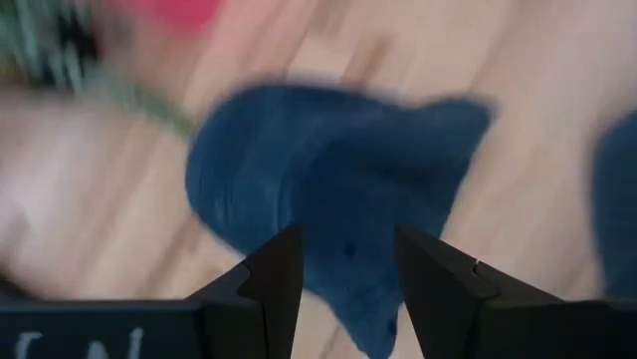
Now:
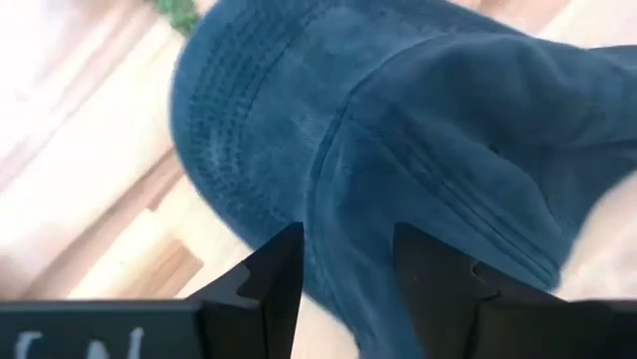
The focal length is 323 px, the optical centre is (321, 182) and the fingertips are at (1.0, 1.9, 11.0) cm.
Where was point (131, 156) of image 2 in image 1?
[167, 222]
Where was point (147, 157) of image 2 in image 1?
[178, 220]
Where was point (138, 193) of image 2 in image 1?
[180, 244]
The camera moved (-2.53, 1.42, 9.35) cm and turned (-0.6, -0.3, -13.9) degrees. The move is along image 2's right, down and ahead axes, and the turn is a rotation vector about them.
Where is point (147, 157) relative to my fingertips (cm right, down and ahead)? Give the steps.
In image 1: (178, 220)
Lens distortion: small
Without the rotation = (178, 220) rotated by (0.6, 0.3, 13.9) degrees = (176, 181)
Disparity in x = 176 - 147 = 29 px
Pixels from centre = 176 - 321 = -145 px
Depth = (focal length · move right - pixels from centre · move ahead) / disparity = (323 · (-2.53) - (-145) · 9.35) / 29 = (-817.19 - (-1355.75)) / 29 = 538.56 / 29 = 18.6 cm
Right of the camera = (x - centre x) · depth / focal length = (147 - 321) · 18.6 / 323 = -10.0 cm
Down from the camera = (y - centre y) · depth / focal length = (157 - 182) · 18.6 / 323 = -1.4 cm
Offset = (right, down, depth) - fingertips = (-10.0, -1.4, 18.6) - (1.0, 1.9, 11.0) = (-11.0, -3.3, 7.6) cm
Between the fingers? no
